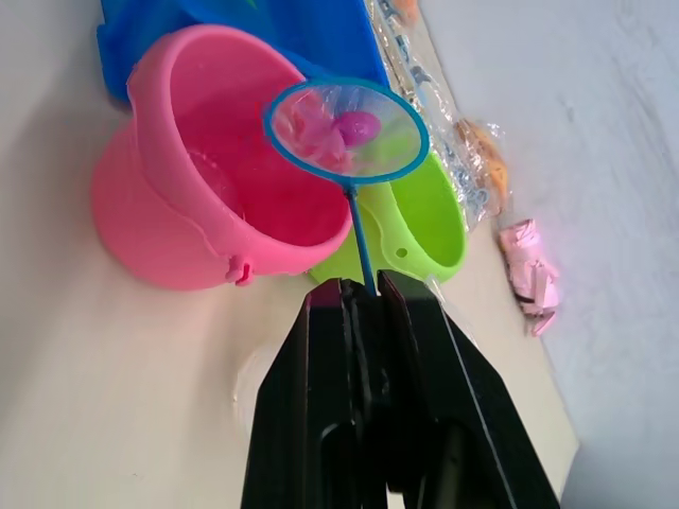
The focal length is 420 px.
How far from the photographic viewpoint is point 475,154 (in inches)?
24.80

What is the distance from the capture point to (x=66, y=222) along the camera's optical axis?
182mm

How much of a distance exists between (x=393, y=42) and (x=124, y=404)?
499 mm

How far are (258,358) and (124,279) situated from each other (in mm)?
86

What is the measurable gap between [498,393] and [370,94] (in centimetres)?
16.5

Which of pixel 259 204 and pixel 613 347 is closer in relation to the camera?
pixel 259 204

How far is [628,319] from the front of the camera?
631mm

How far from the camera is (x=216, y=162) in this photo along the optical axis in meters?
0.238

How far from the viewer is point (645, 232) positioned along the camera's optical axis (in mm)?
604

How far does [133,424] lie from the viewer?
0.178 metres

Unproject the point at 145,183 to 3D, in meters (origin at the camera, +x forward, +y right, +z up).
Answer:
(0.148, -0.069, 0.024)

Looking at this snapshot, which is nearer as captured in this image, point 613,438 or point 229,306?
point 229,306

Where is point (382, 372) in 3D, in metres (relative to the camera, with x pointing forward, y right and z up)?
(0.066, 0.007, -0.020)

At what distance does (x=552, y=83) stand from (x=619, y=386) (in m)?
0.494

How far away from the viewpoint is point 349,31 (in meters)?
0.339

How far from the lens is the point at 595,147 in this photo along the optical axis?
2.051 ft

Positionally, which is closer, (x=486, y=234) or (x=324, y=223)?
(x=324, y=223)

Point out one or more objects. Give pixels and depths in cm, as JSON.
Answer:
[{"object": "pink fish", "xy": [354, 127], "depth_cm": 19.2}]
